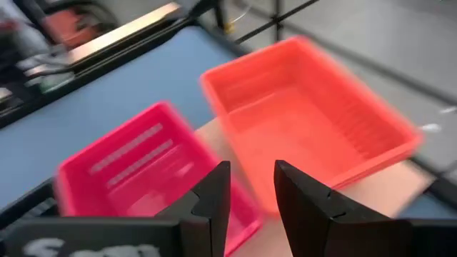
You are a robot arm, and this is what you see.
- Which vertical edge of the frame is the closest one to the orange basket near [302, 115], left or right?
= right
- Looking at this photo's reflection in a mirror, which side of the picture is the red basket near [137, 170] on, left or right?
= right
